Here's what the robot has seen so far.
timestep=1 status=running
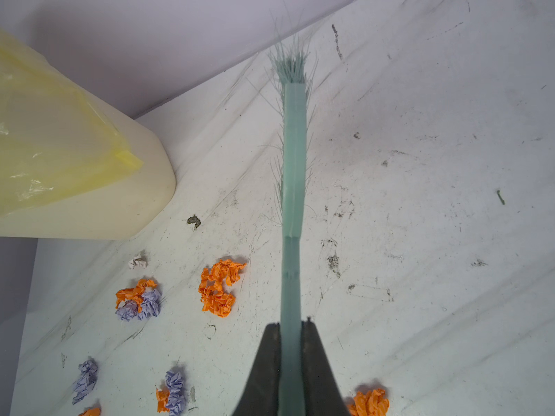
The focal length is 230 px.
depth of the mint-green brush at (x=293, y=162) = 99 mm
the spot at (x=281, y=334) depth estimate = 86 mm
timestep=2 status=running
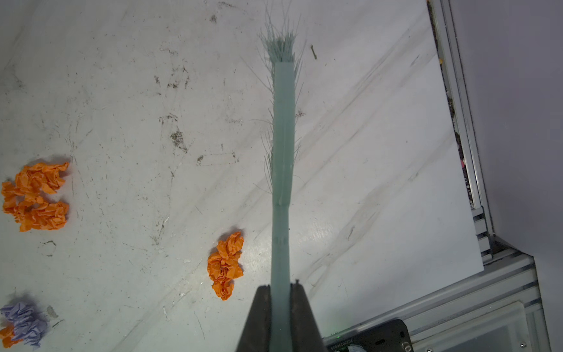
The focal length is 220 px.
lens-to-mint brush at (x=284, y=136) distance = 100 mm
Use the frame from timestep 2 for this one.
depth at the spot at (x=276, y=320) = 79 mm
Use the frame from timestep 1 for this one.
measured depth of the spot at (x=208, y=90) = 476 mm
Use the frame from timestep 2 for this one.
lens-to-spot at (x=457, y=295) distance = 340 mm
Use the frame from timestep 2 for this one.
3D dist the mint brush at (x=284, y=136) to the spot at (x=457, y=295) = 407 mm
